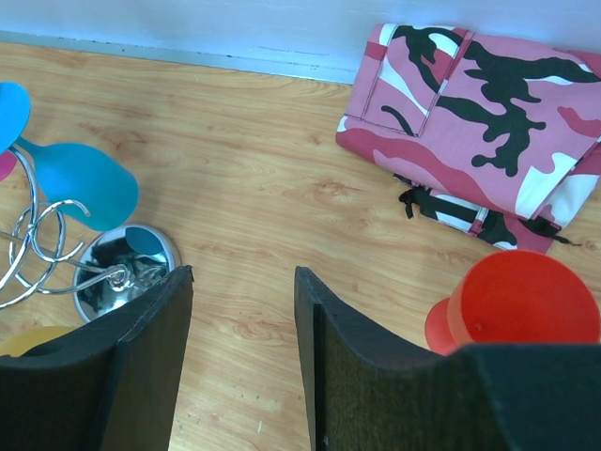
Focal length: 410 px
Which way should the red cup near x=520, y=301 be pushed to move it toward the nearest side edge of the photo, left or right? Right
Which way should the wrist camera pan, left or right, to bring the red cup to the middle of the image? Right
